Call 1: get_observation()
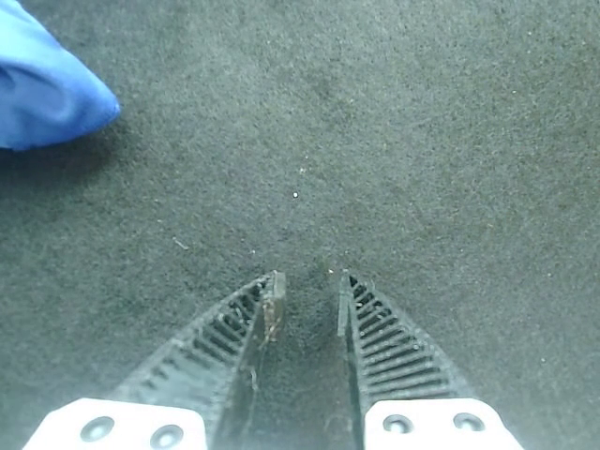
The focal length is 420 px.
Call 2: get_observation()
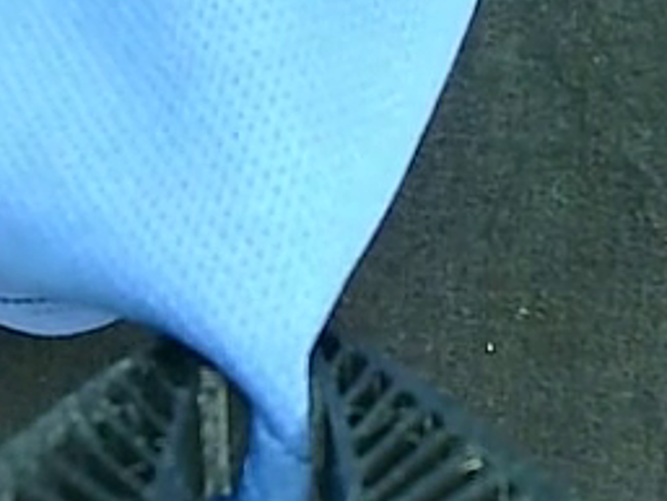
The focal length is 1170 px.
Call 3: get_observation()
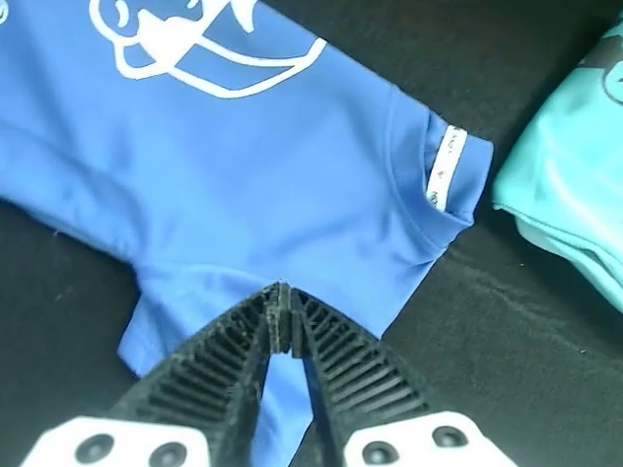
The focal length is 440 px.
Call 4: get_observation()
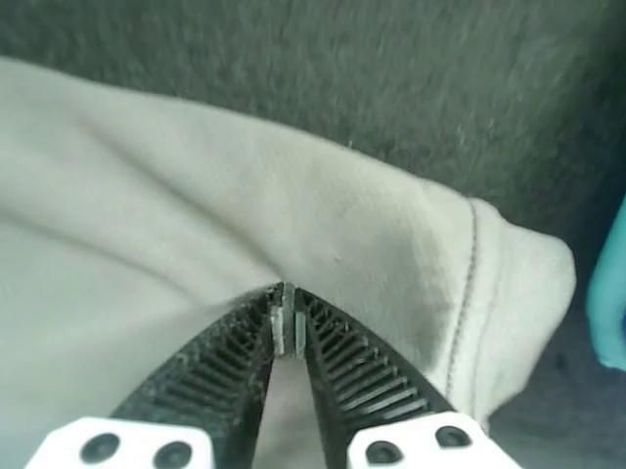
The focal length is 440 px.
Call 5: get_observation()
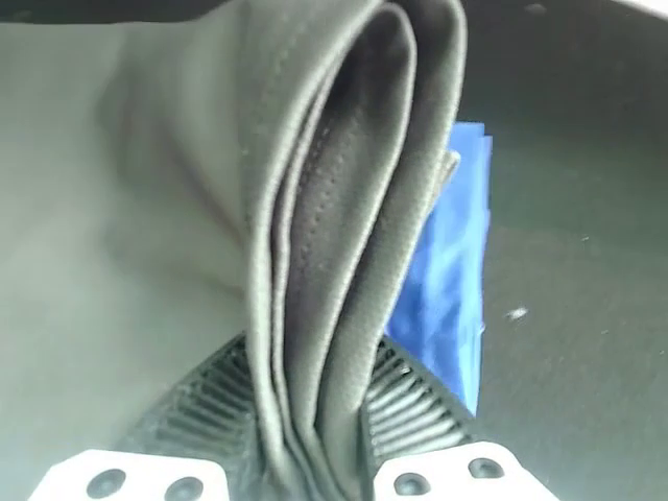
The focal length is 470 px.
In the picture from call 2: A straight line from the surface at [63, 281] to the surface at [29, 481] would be 30 mm long.
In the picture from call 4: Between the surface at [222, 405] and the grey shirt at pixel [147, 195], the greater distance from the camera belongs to the grey shirt at pixel [147, 195].
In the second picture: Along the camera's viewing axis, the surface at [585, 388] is 201 mm out.
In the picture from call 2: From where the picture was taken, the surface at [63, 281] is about 127 mm away.
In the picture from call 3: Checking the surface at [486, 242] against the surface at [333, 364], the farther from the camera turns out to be the surface at [486, 242].
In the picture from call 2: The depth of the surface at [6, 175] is 127 mm.
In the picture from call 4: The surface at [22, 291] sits 128 mm from the camera.
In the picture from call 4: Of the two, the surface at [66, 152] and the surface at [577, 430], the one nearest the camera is the surface at [66, 152].
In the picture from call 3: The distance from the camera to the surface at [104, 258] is 247 mm.
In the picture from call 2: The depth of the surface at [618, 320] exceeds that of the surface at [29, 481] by 97 mm.
